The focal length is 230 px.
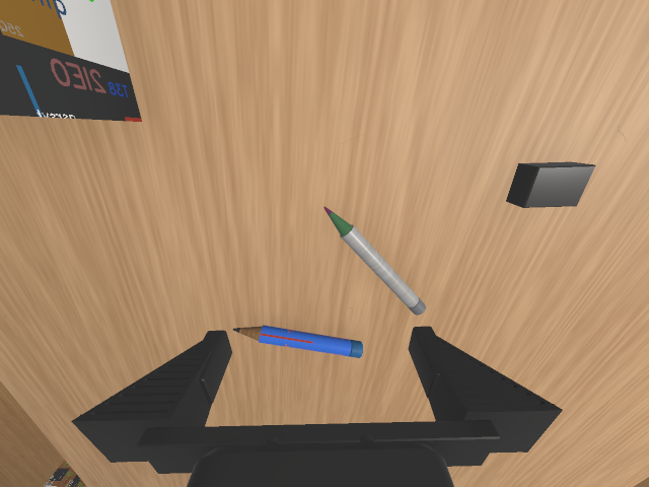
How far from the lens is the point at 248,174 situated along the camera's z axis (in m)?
0.146

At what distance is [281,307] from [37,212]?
17.9cm

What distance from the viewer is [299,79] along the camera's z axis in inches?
4.93

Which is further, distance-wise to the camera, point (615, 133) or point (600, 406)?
point (600, 406)

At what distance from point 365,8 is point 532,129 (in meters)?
0.118

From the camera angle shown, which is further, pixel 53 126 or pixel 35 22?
pixel 53 126

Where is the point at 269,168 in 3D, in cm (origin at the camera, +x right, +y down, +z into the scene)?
(-3.5, -4.7, 14.5)

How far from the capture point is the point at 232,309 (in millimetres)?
195

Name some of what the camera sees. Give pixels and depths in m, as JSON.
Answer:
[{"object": "block", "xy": [549, 184], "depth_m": 0.137}, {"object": "marker", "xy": [376, 263], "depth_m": 0.164}]

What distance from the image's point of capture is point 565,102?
13.3 cm

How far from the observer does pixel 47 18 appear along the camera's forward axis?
0.084 m

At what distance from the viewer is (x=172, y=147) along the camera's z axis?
139mm

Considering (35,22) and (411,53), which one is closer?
(35,22)

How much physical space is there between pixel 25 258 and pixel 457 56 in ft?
1.032

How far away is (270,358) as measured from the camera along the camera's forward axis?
223 mm

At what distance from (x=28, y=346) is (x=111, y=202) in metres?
0.184

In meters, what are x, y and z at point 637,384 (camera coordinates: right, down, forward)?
(0.346, 0.155, 0.254)

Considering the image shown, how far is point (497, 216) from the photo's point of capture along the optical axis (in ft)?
0.535
